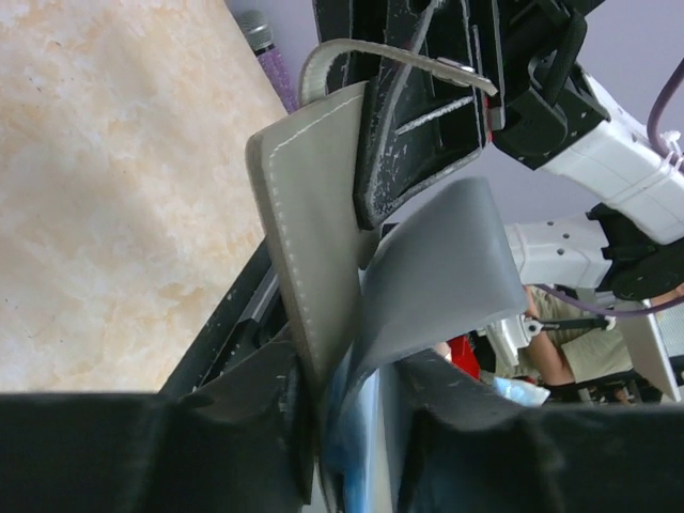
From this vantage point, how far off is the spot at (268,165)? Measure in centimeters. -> Roughly 8.8 centimeters
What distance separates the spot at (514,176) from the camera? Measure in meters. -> Roughly 0.737 meters
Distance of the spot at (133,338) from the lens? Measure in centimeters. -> Roughly 34.6 centimeters
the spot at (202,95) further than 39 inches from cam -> Nope
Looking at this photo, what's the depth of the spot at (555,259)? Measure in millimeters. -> Roughly 437 millimeters
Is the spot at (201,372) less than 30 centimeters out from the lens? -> Nope
